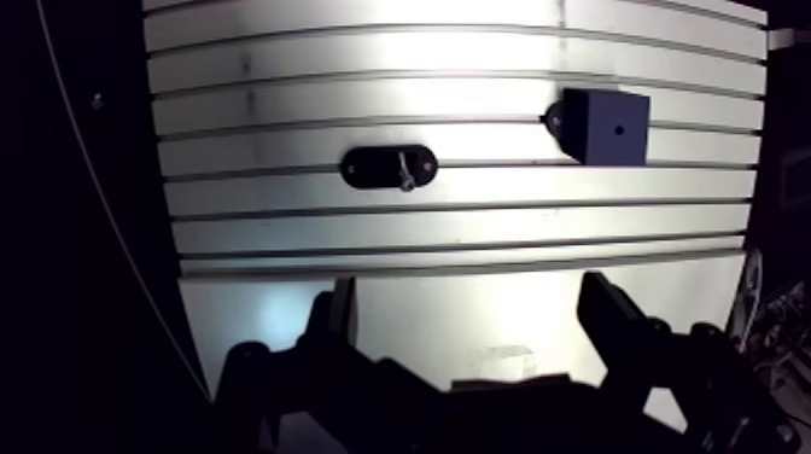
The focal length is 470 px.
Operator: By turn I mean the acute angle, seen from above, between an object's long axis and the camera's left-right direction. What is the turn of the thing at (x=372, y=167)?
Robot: 1 degree
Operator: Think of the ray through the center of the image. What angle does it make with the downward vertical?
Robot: 20 degrees
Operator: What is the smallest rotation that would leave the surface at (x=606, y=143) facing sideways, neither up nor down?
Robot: 89 degrees
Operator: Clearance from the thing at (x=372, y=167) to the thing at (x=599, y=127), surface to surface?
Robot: 13.6 centimetres
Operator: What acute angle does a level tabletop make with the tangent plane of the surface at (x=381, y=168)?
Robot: 18 degrees
